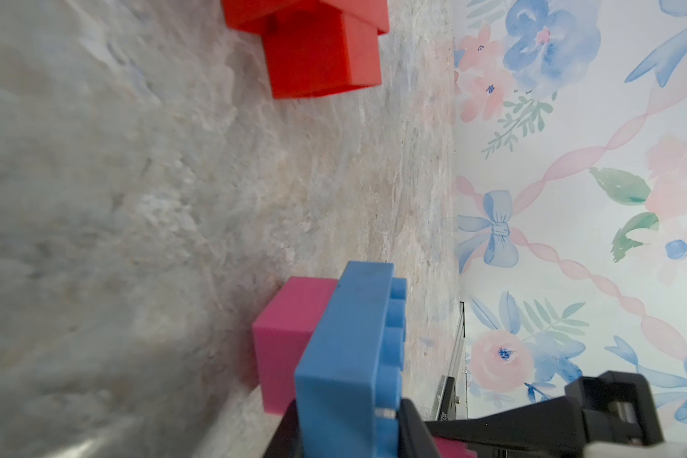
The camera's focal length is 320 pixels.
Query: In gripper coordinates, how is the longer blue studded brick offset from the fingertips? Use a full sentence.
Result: The three-part move needed to put the fingertips on the longer blue studded brick is 0.1 centimetres to the left, 2.8 centimetres up and 0.9 centimetres back.
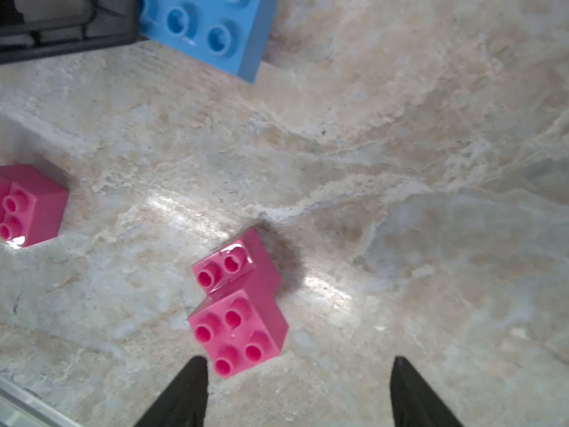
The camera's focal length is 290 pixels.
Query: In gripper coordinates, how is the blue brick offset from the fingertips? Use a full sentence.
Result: The three-part move needed to put the fingertips on the blue brick is 3.7 centimetres to the left, 10.1 centimetres up and 5.8 centimetres forward.
